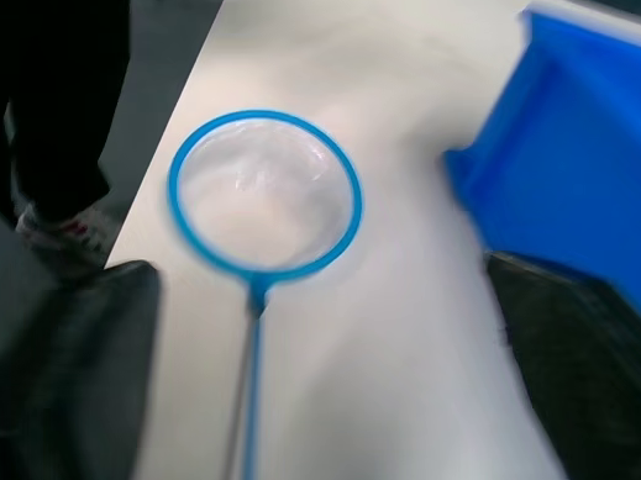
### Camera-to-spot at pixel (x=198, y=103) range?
9.4 inches or so.

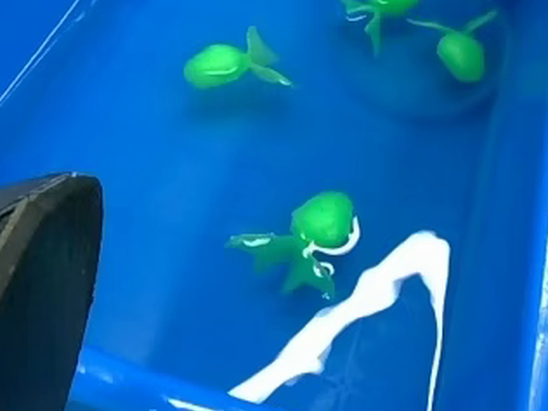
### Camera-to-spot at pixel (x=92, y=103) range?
9.7 inches or so.

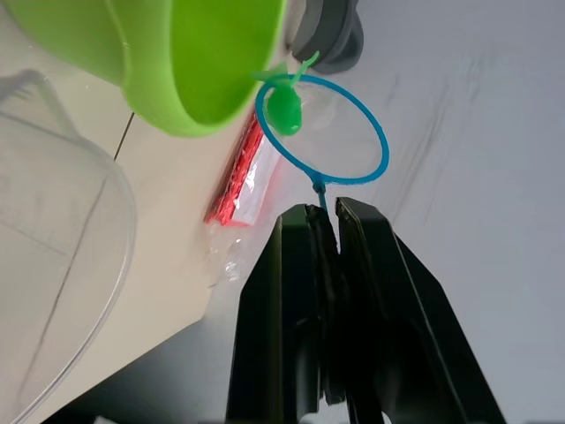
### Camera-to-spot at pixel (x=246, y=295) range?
2.5 inches or so.

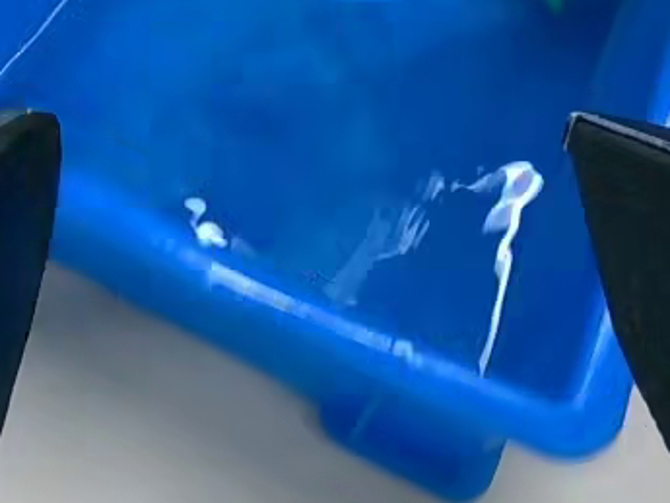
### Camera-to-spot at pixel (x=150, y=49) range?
9.2 inches or so.

